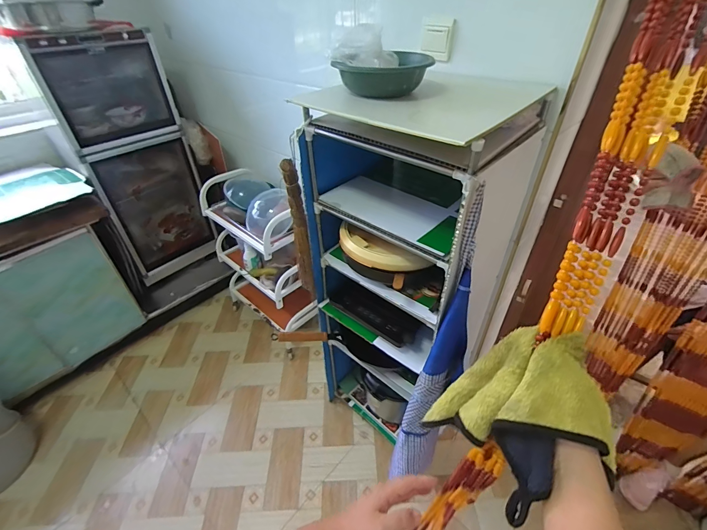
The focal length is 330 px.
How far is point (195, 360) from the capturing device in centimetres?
186.6

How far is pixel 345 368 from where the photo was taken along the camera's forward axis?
1.609m

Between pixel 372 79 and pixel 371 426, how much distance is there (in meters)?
1.356

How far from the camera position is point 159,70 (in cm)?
161.9

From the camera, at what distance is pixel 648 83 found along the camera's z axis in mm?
352

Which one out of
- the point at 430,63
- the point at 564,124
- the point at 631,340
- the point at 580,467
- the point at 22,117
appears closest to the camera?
the point at 580,467

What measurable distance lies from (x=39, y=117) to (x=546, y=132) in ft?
7.972

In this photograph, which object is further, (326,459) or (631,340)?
(326,459)

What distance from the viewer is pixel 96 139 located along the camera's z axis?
1.573 m

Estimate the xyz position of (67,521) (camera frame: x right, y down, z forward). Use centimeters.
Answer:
(-114.0, 102.4, 132.9)

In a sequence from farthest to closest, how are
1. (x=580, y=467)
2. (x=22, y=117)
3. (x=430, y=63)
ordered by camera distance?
(x=22, y=117) > (x=430, y=63) > (x=580, y=467)

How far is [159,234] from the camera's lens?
6.855ft

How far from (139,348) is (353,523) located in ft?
6.696

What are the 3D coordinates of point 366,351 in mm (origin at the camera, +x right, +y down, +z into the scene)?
(44, 300, 1153)

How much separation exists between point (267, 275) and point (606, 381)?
4.704 feet

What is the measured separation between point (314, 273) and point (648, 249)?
3.051 ft

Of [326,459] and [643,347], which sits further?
[326,459]

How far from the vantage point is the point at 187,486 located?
138.4 cm

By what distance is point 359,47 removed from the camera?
0.682 m

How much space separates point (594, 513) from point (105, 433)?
2.003 metres

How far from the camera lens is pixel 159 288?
2.160m

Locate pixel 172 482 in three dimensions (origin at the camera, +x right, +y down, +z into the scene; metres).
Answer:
(-0.755, 0.905, 1.387)

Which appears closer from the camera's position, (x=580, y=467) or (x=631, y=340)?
(x=580, y=467)
